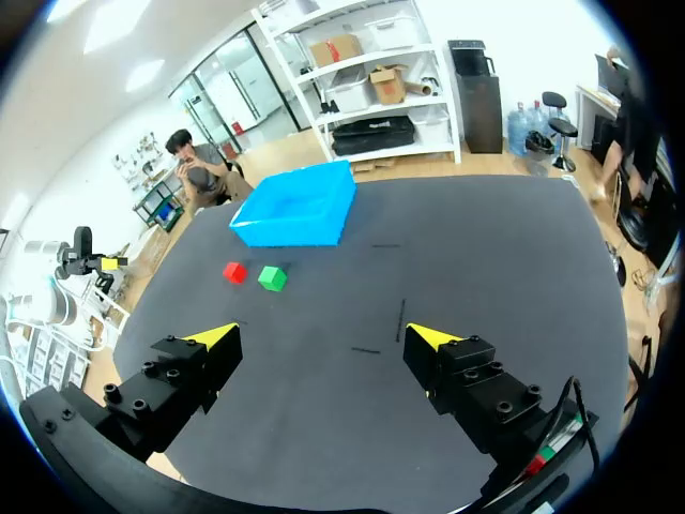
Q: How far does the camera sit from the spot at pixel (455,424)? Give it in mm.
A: 153
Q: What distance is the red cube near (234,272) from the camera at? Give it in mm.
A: 406
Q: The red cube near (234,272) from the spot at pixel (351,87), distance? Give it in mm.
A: 1515
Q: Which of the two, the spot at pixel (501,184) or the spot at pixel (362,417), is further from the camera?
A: spot at pixel (501,184)
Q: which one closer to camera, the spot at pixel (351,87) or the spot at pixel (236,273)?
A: spot at pixel (236,273)
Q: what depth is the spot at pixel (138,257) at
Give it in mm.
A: 2333
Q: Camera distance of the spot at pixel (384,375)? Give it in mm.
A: 224
